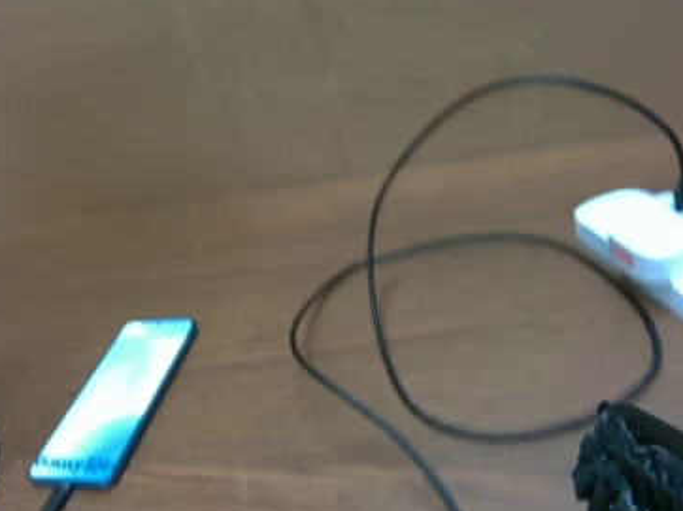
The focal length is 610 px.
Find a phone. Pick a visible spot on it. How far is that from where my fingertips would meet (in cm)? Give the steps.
Where the fingertips would meet: at (300, 433), depth ≈ 9.5 cm
Phone: at (83, 459), depth ≈ 43.2 cm
Forward = object depth - fingertip depth = 43.2 - 9.5 = 33.7 cm
Right of the fingertips ≈ -15.4 cm
Down from the fingertips ≈ 14.3 cm
Total distance = √(forward² + right² + down²) = √(33.7² + (-15.4)² + 14.3²) = 39.7 cm
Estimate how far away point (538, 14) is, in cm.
56.6
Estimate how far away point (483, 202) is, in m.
0.573
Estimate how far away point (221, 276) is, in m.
0.595
